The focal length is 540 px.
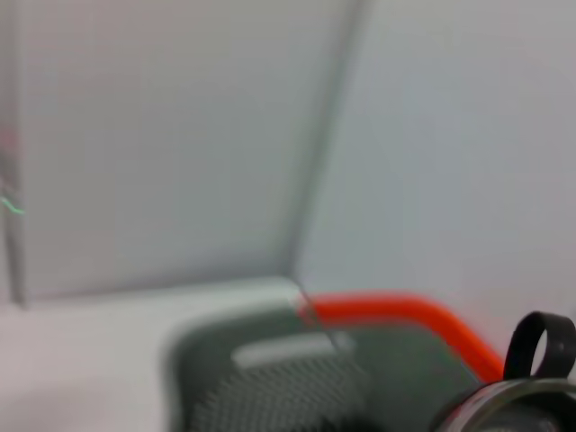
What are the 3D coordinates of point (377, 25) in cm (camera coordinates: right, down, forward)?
(8.6, -19.9, 56.3)

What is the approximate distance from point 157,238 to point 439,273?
1.078 ft

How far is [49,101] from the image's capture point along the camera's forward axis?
1.698ft

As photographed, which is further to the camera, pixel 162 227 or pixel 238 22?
pixel 162 227

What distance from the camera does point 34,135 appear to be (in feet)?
1.735

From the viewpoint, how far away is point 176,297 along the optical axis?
693 mm

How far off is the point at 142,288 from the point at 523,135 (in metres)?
0.476

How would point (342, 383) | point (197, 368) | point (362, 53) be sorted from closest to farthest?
point (197, 368) < point (342, 383) < point (362, 53)

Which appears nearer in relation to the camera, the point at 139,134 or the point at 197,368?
the point at 197,368

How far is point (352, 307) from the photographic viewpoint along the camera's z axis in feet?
1.511

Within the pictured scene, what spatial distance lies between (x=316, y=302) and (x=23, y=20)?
0.348 metres

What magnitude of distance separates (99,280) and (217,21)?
334mm

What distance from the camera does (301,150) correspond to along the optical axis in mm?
660

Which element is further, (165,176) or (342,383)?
(165,176)

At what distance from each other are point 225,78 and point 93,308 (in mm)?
314

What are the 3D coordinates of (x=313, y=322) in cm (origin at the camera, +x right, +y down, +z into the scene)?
(1.7, 8.5, 44.9)

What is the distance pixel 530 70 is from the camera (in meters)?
0.439

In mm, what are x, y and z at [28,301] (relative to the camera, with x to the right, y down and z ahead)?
(-308, 95, 640)

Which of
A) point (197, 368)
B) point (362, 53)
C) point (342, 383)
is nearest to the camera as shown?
point (197, 368)

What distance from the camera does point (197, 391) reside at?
0.431 m

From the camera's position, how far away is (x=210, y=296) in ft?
2.312

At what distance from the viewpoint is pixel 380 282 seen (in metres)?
0.617

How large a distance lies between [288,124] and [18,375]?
0.389 metres
